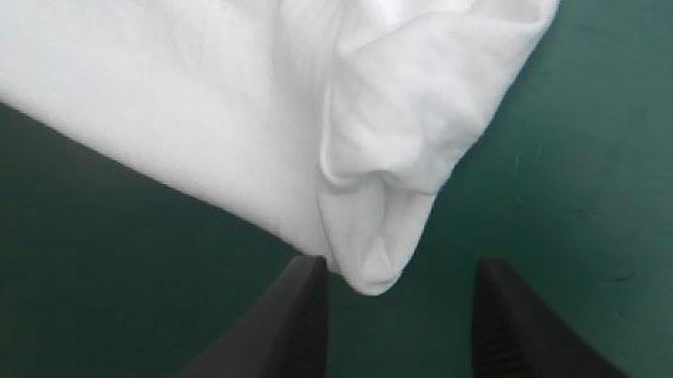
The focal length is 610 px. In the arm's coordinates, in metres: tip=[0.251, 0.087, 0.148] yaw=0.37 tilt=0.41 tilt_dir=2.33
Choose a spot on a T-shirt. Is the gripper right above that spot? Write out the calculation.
T-shirt: pixel (184, 32)
Where the gripper would land: (433, 247)
Gap right in the picture ≈ -0.081 m
Gap up in the picture ≈ 0.067 m
Picture right, in the arm's axes = (cos(yaw), sin(yaw)) = (cos(0.37), sin(0.37)) = (0.932, 0.362)
Picture up, in the arm's axes = (-sin(yaw), cos(yaw)) = (-0.362, 0.932)
Move = gap right · picture right + gap up · picture up = -0.081 · (0.932, 0.362) + 0.067 · (-0.362, 0.932) = (-0.100, 0.033) m
Goal = tip + move = (0.251, 0.087) + (-0.100, 0.033) = (0.151, 0.120) m
Distance to move = √((-0.100)² + 0.033²) = 0.105 m
Lined up (within 0.02 m)? 0.105 ≥ 0.02, so no
